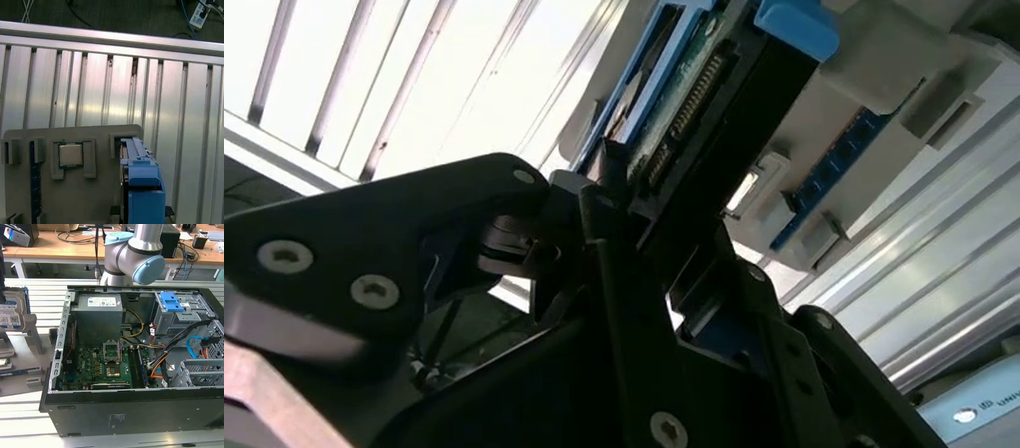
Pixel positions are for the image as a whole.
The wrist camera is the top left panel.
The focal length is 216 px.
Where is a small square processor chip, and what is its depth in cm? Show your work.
Position in the image: (70, 155)
Edge pixels: (70, 144), (71, 166)
Span in the image = sqrt((71 - 70)^2 + (166 - 144)^2) = 22 px
Real span ≈ 3.3 cm
Depth = focal length * real span / span in the image = 216 * 3.3 / 22 = 32.4 cm
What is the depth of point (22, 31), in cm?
33.4
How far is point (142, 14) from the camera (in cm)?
119.7
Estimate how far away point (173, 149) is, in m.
0.335
